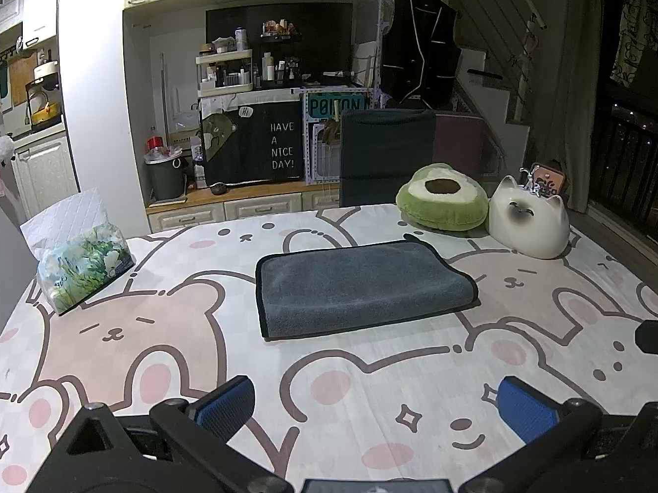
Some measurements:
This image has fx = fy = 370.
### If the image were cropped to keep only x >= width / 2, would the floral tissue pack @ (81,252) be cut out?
yes

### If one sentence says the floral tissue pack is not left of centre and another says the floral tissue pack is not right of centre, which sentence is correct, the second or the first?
the second

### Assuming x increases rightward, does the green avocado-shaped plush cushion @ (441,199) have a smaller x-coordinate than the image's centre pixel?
no

